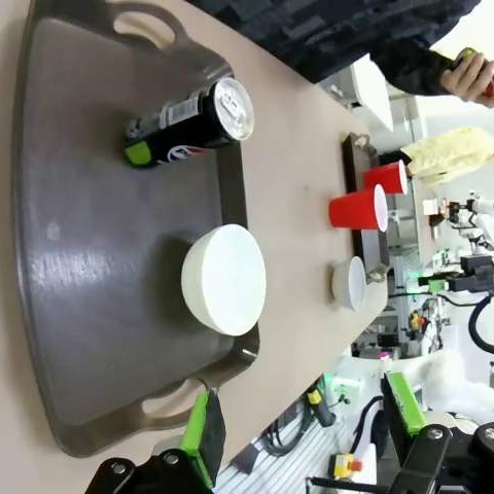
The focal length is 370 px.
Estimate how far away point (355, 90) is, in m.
1.041
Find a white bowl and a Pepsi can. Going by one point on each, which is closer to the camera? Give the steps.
White bowl: at (225, 279), depth ≈ 37.1 cm
Pepsi can: at (191, 115), depth ≈ 27.5 cm
Comparison: 27.5 < 37.1
Answer: Pepsi can
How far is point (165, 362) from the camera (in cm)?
36.4
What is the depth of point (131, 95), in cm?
33.3
